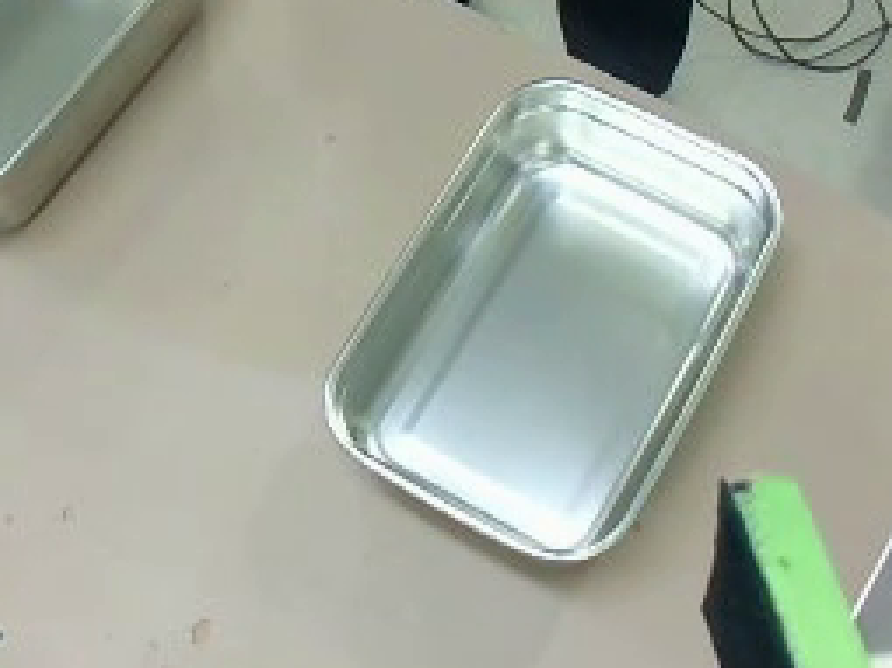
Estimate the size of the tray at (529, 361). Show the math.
Real span ≈ 18.1 cm
Opposite edges: (449, 511), (655, 121)
Span in pixels = √((655 − 449)² + (511 − 121)²) = 441 px
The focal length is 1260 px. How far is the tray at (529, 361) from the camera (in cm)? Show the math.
Depth = focal length × real span / span in pixels = 1260 × 18.1 / 441 = 51.7 cm
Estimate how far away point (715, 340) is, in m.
0.49
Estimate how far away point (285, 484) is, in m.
0.52
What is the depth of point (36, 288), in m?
0.57
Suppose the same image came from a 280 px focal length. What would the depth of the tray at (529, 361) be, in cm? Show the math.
Depth = focal length × real span / span in pixels = 280 × 18.1 / 441 = 11.5 cm
